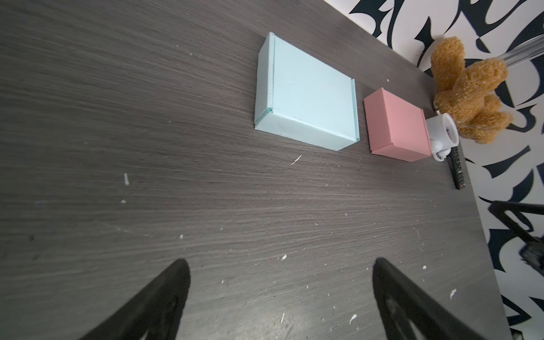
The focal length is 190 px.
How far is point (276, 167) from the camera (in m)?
0.251
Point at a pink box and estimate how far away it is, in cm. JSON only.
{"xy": [395, 121], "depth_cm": 35.1}
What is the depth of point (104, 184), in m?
0.160
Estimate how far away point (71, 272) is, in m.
0.139
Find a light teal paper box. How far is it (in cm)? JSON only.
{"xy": [306, 99], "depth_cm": 24.7}
